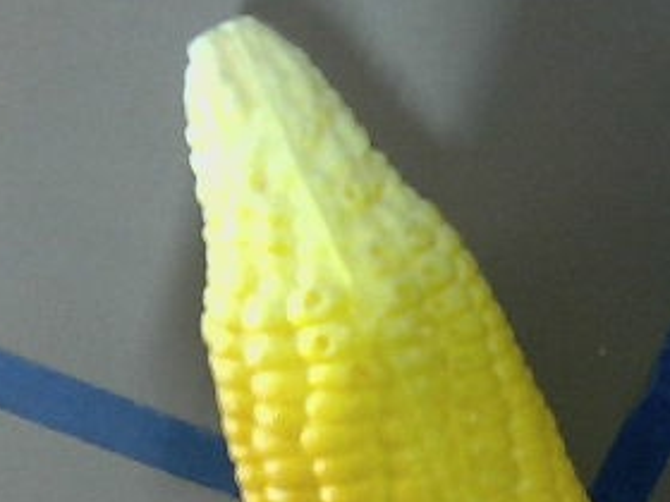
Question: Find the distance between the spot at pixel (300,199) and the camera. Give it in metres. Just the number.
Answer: 0.143

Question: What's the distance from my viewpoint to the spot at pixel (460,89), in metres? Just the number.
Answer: 0.170

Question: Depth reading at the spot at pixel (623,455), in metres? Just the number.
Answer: 0.181

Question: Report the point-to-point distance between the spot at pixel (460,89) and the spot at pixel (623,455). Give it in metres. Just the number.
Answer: 0.067

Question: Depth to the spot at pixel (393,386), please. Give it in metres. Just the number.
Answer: 0.140

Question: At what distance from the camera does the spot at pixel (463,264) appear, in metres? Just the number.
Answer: 0.149

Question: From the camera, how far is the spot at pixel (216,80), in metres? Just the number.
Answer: 0.150

